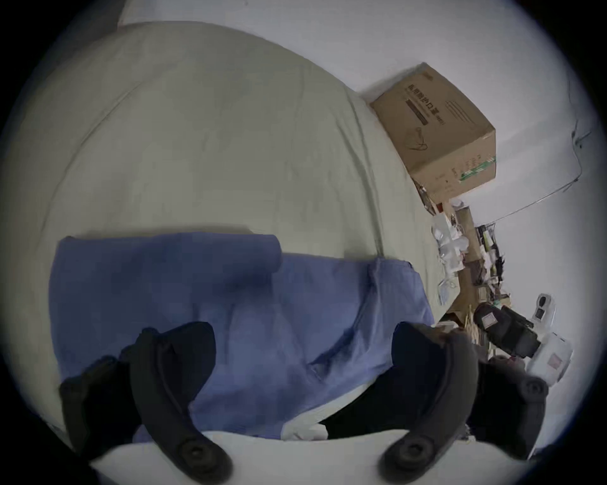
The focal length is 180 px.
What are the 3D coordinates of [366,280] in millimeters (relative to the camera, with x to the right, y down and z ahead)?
(83, 48, 223)

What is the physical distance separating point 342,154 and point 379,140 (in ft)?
1.252

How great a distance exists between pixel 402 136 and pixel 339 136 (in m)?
0.641

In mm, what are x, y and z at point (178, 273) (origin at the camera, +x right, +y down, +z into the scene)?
(-90, 22, 108)

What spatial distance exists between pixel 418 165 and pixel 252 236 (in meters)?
0.833

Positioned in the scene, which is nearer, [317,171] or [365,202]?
[317,171]

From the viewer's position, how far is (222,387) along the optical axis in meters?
0.099

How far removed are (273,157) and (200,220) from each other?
0.124 metres

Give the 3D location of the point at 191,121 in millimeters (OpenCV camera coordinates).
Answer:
(-131, -143, 150)

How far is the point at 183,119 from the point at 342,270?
0.263 meters

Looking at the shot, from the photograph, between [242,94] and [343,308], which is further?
[242,94]

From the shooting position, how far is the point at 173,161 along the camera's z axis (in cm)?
13.1

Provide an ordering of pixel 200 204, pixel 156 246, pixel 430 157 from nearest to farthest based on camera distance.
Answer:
pixel 156 246 → pixel 200 204 → pixel 430 157

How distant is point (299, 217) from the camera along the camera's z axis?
20.1cm

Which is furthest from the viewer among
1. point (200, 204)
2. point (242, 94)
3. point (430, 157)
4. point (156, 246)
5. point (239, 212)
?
point (430, 157)

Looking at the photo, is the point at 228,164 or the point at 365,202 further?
the point at 365,202

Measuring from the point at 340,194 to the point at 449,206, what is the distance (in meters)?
1.417

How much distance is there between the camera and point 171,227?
0.118 metres

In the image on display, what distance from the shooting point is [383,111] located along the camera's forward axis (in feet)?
2.609

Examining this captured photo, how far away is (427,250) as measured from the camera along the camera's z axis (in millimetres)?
494

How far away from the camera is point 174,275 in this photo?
10.6 cm

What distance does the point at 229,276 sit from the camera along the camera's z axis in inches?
5.21

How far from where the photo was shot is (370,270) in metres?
0.228
